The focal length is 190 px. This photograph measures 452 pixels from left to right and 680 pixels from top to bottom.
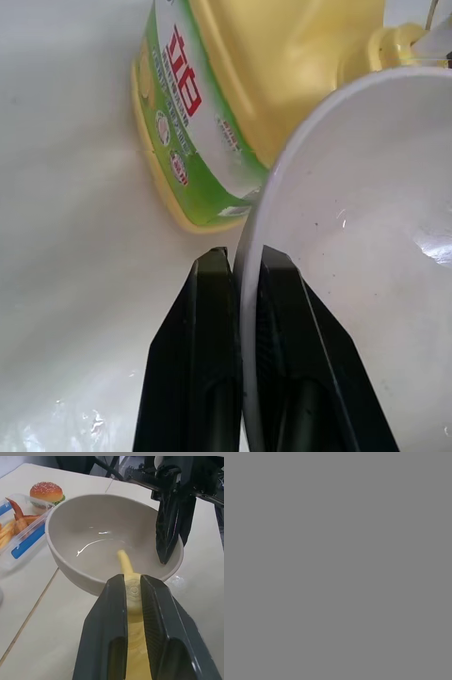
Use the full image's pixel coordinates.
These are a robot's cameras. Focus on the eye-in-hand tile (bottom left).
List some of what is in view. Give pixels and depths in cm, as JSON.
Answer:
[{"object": "toy burger", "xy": [46, 490], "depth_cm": 46.1}, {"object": "bowl", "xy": [96, 542], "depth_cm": 20.8}]

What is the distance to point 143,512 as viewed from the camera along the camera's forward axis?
7.92 inches

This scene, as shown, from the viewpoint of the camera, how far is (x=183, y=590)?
366mm

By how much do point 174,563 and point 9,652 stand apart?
0.864 ft

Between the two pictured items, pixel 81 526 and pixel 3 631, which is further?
pixel 3 631

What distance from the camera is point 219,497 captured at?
17.5cm

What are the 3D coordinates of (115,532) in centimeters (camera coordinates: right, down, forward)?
(0.5, -4.2, 21.7)

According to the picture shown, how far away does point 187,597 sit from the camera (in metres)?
0.356

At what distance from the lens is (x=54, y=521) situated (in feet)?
0.518

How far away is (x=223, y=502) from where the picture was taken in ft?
0.584

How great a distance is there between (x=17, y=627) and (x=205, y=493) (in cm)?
31.5

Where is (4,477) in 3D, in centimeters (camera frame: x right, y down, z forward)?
(-39.1, -33.1, 67.9)

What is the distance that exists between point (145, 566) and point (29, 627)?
0.718ft

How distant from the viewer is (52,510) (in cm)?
15.6

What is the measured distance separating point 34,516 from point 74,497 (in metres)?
0.313

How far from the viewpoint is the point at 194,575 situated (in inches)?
15.48

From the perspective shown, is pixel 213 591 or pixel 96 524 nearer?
pixel 96 524

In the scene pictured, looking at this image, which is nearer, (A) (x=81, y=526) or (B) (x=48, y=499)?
(A) (x=81, y=526)
